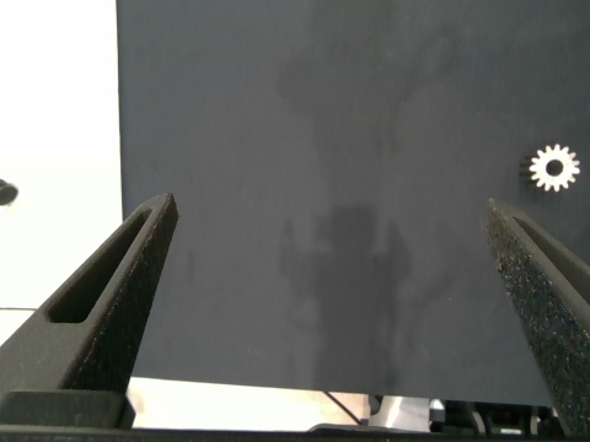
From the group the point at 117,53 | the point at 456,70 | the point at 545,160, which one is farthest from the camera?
the point at 117,53

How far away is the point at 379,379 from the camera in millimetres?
421

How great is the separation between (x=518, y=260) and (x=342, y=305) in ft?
1.073

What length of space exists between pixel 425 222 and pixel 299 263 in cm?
13.7

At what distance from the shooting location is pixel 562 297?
8.5cm

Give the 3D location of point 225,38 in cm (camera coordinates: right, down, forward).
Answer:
(-7.3, -19.1, 41.6)

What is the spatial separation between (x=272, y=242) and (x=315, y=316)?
9.1 cm

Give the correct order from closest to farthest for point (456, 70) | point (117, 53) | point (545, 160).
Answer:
point (545, 160) → point (456, 70) → point (117, 53)

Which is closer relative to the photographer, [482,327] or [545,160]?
[545,160]

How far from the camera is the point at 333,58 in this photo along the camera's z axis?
0.403 m

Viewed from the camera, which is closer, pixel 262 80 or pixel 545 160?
pixel 545 160

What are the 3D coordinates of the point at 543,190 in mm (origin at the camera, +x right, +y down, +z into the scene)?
(241, -29, 383)

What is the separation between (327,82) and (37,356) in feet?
1.256

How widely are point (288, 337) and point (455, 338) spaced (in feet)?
0.570

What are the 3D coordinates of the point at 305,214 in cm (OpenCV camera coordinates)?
(1.1, -0.7, 42.0)

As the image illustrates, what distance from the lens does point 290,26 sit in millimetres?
406

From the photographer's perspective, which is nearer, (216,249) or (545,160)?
(545,160)

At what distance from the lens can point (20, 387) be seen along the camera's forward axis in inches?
2.48

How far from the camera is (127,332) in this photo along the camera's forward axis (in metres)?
0.088

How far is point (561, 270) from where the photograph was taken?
0.098 meters

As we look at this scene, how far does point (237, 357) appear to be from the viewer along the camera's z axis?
1.452 feet

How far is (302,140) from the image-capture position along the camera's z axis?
16.30 inches

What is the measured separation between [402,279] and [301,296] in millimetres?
107
